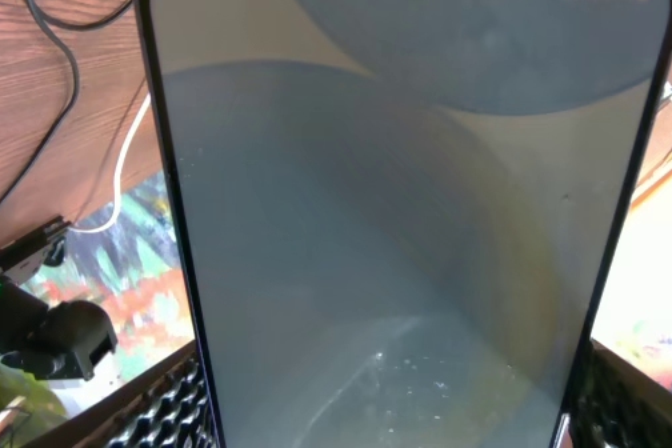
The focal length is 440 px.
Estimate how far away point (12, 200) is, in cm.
47.4
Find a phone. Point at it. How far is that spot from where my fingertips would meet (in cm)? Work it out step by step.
Where the fingertips would meet: at (373, 362), depth ≈ 9.5 cm
Phone: at (404, 108), depth ≈ 6.6 cm
Forward = object depth - fingertip depth = 6.6 - 9.5 = -2.9 cm
Right of the fingertips ≈ 0.5 cm
Down from the fingertips ≈ -4.9 cm
Total distance = √(forward² + right² + down²) = √((-2.9)² + 0.5² + (-4.9)²) = 5.7 cm
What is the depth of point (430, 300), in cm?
7.8
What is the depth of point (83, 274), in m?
1.176
